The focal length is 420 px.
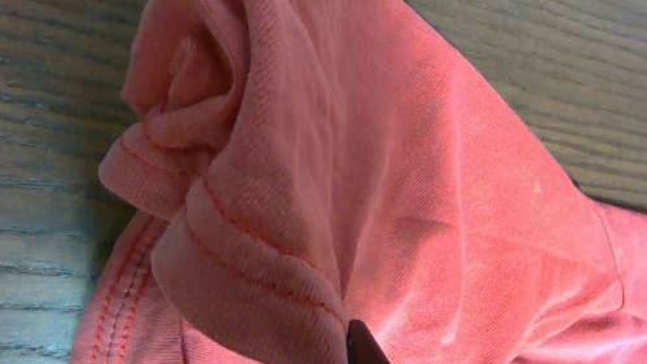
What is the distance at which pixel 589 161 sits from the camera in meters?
0.177

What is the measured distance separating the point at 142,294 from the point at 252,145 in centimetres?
5.6

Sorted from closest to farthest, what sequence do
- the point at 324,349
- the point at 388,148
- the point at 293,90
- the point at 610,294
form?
the point at 324,349, the point at 293,90, the point at 388,148, the point at 610,294

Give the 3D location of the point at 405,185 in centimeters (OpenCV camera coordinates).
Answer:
(2.7, 0.1, 13.6)

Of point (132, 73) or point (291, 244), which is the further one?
point (132, 73)

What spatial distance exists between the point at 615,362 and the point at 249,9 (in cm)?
20.8

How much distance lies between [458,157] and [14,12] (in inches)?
5.24

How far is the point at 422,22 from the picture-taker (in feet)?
0.442

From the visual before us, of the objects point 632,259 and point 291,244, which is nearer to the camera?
point 291,244

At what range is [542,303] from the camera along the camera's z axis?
0.159 metres

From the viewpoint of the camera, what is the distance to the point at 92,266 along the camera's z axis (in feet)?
0.381

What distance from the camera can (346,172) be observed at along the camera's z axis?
12.7cm

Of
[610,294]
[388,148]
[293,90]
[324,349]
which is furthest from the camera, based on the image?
[610,294]

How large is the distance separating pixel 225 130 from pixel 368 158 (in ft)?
0.157

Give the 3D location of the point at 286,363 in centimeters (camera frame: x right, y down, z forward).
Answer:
(-0.7, 3.2, 7.4)

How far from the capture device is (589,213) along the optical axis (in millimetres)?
169

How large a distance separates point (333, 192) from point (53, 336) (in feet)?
0.283

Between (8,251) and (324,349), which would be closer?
(324,349)

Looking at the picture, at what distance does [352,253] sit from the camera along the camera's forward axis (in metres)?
0.127

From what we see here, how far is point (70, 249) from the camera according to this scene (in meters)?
0.114

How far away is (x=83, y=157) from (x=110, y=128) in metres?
0.010

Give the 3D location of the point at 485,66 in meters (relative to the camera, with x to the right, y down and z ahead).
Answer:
(0.061, -0.043, 0.156)

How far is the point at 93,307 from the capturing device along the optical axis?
0.113 meters
